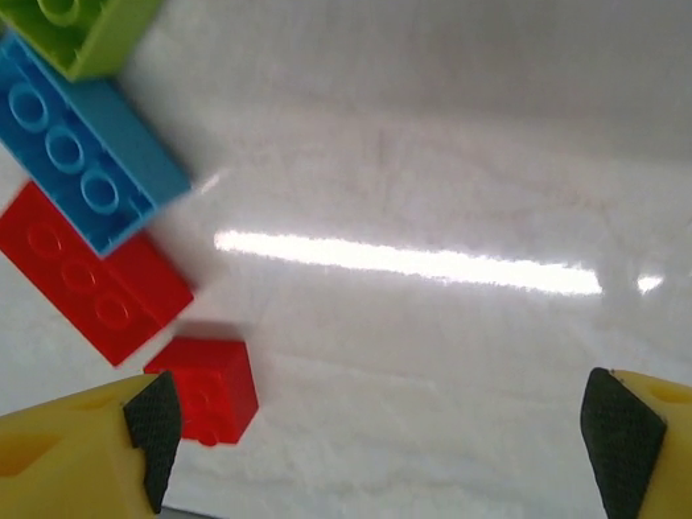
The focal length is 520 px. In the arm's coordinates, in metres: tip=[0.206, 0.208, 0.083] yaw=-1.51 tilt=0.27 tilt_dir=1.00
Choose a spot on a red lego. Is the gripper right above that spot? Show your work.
Red lego: pixel (211, 370)
Where the gripper would land: (430, 245)
Gap right in the image ≈ -0.073 m
Gap up in the image ≈ -0.046 m
Image right, in the arm's axes = (cos(yaw), sin(yaw)) = (cos(-1.51), sin(-1.51)) = (0.061, -0.998)
Image up, in the arm's axes = (-sin(yaw), cos(yaw)) = (0.998, 0.061)
Move = gap right × image right + gap up × image up = -0.073 × (0.061, -0.998) + (-0.046) × (0.998, 0.061) = (-0.050, 0.070) m
Target = tip + move = (0.206, 0.208) + (-0.050, 0.070) = (0.156, 0.278) m
Length of the move = √((-0.050)² + 0.070²) = 0.086 m
Lined up (within 0.02 m)? 0.086 ≥ 0.02, so no
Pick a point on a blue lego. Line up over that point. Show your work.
Blue lego: pixel (77, 136)
Where the gripper would land: (430, 245)
Gap right in the image ≈ -0.103 m
Gap up in the image ≈ 0.036 m
Image right, in the arm's axes = (cos(yaw), sin(yaw)) = (cos(-1.51), sin(-1.51)) = (0.061, -0.998)
Image up, in the arm's axes = (-sin(yaw), cos(yaw)) = (0.998, 0.061)
Move = gap right × image right + gap up × image up = -0.103 × (0.061, -0.998) + 0.036 × (0.998, 0.061) = (0.030, 0.105) m
Target = tip + move = (0.206, 0.208) + (0.030, 0.105) = (0.236, 0.313) m
Length of the move = √(0.030² + 0.105²) = 0.109 m
Lined up before moving (within 0.02 m)? 0.109 ≥ 0.02, so no
